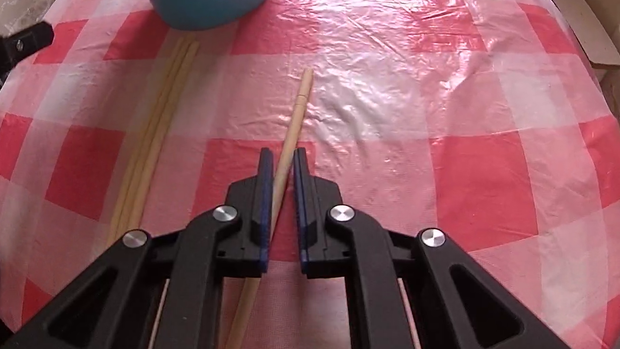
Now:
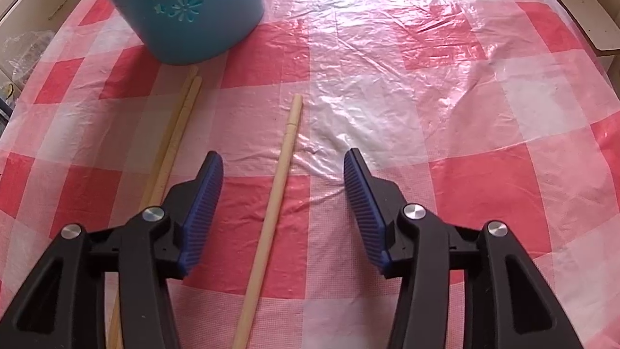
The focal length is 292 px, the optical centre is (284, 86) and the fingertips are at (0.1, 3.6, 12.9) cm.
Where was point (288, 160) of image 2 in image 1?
[298, 128]
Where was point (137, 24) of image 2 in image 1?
out of view
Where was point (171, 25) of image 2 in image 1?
out of view
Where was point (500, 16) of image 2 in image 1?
[501, 14]
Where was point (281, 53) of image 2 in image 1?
[291, 26]
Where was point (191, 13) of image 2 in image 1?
out of view
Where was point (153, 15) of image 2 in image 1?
out of view
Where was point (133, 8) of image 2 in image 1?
out of view
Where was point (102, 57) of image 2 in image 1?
[107, 20]
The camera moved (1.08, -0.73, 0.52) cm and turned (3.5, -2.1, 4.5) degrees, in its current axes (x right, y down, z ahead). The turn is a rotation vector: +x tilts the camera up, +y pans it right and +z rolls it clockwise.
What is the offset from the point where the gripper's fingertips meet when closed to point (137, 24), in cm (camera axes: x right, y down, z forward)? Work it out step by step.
In image 1: out of view, so can't triangulate
Estimated depth ≈ 16.9 cm
Right of the camera ≈ -9.6 cm
Down from the camera ≈ -4.0 cm
From the fingertips = (right, down, depth) - fingertips = (-9.6, -4.0, 16.9) - (0.1, 3.6, 12.9) = (-9.7, -7.6, 4.0) cm
Between the fingers? no
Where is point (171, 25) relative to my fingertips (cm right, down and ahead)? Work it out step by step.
In image 1: out of view, so can't triangulate
Estimated depth ≈ 16.6 cm
Right of the camera ≈ -6.9 cm
Down from the camera ≈ -3.8 cm
From the fingertips = (right, down, depth) - fingertips = (-6.9, -3.8, 16.6) - (0.1, 3.6, 12.9) = (-7.0, -7.4, 3.7) cm
Between the fingers? no
